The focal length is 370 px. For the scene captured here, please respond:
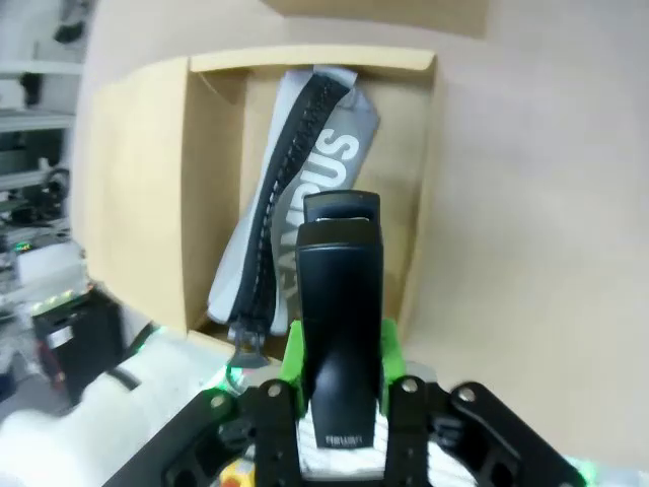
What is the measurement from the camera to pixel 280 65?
0.226 m

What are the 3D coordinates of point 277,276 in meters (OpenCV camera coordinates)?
(-0.035, 0.019, 0.264)

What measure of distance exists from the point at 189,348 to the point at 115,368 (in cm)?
12.2

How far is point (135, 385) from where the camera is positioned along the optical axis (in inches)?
16.72

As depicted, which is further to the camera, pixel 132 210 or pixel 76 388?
pixel 76 388

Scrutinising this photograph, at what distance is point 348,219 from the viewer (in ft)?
0.407

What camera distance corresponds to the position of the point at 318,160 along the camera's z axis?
0.272m

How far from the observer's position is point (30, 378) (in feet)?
7.847

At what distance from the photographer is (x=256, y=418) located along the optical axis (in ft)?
0.318

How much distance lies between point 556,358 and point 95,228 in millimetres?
500

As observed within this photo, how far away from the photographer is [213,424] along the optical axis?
94mm

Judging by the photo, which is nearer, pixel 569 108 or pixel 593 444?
pixel 569 108

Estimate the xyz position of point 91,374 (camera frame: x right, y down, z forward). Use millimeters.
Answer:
(-1305, 699, 1679)

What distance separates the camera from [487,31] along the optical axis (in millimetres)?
239

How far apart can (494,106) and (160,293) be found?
332 mm

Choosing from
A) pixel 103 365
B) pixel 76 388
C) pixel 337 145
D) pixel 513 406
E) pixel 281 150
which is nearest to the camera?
pixel 281 150

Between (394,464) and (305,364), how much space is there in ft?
0.181
